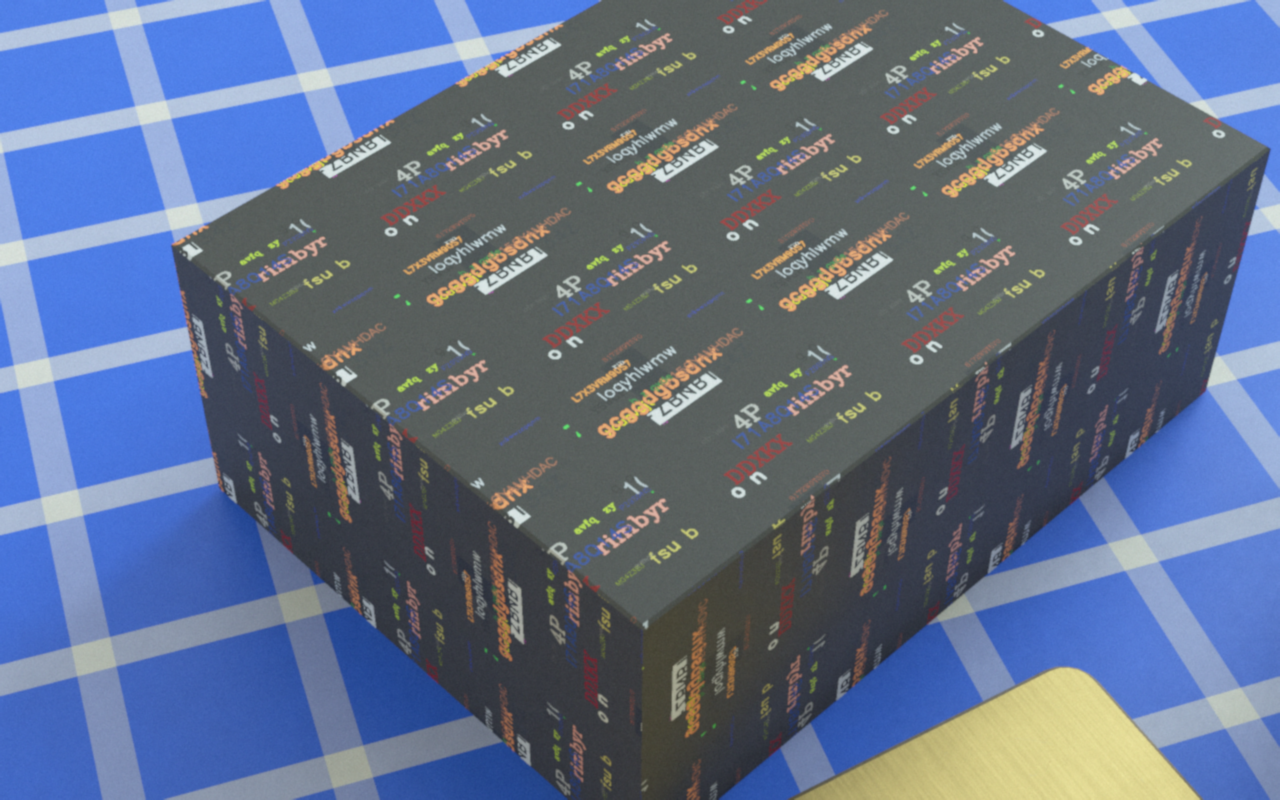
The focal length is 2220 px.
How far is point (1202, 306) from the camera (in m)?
0.603
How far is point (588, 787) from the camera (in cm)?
53.1
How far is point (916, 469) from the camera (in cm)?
52.4
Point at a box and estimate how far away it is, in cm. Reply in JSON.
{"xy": [711, 355], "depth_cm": 52.2}
